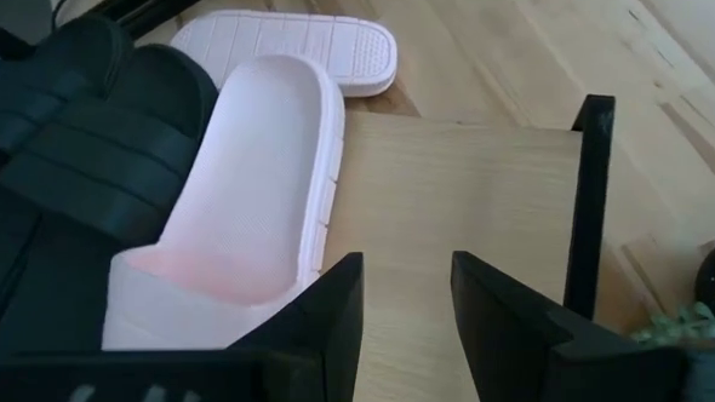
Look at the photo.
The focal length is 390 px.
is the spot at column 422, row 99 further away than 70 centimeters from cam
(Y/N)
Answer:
N.
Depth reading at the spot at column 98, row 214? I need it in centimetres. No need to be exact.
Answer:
The distance between the lens and the spot at column 98, row 214 is 20 centimeters.
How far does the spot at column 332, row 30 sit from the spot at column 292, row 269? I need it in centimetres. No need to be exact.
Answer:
The distance of the spot at column 292, row 269 from the spot at column 332, row 30 is about 29 centimeters.
